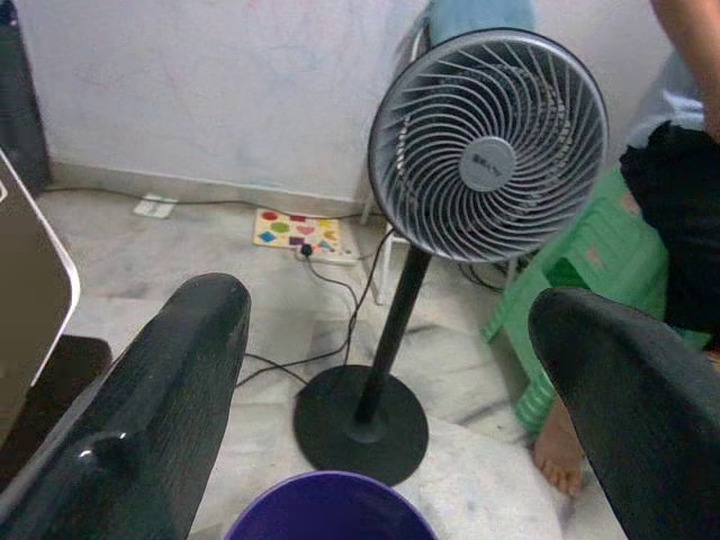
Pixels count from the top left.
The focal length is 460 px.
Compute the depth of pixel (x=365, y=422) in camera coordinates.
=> I'd say 38.0 inches.
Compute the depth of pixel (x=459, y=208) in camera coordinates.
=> I'd say 21.4 inches.
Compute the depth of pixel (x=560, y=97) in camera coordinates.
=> I'd say 18.9 inches.
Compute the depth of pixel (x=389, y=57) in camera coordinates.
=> I'd say 51.4 inches.
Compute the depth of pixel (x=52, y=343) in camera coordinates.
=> I'd say 15.4 inches.
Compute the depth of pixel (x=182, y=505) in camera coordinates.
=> I'd say 2.8 inches.
